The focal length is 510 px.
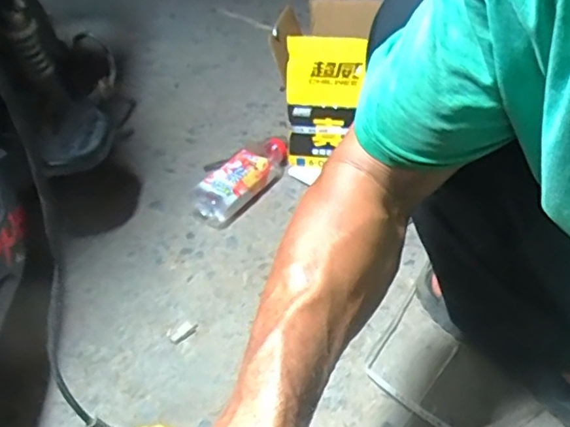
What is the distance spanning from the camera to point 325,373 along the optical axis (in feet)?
1.018

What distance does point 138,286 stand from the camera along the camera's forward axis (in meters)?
0.706

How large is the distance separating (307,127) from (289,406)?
0.587 metres

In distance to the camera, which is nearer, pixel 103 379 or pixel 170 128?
pixel 103 379

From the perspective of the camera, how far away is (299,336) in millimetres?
302

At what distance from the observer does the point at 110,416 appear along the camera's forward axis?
56.5cm

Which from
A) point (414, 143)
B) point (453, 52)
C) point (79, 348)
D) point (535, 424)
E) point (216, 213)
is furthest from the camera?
point (216, 213)

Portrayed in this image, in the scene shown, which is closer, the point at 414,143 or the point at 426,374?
the point at 414,143

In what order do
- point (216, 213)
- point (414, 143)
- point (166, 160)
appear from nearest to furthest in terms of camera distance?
1. point (414, 143)
2. point (216, 213)
3. point (166, 160)

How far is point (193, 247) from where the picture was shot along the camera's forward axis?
0.767m

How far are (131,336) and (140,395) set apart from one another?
0.285ft

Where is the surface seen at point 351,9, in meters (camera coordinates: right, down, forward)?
(0.127, -0.391, 0.986)

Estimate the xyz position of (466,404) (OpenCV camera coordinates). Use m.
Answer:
(0.199, 0.210, 0.564)

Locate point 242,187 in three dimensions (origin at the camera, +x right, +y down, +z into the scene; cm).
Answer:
(-6.6, -4.1, 79.4)

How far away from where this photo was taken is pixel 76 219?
826mm

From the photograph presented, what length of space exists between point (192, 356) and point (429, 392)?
10.99 inches

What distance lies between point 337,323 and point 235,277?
40.7cm

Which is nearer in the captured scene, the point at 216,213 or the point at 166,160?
the point at 216,213

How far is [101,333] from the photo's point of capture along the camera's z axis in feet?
2.142

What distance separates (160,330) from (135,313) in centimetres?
4.6

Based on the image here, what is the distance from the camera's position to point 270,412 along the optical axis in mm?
269

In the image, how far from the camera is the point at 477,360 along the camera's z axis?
59.0 cm

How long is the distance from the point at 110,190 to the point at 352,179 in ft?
2.004
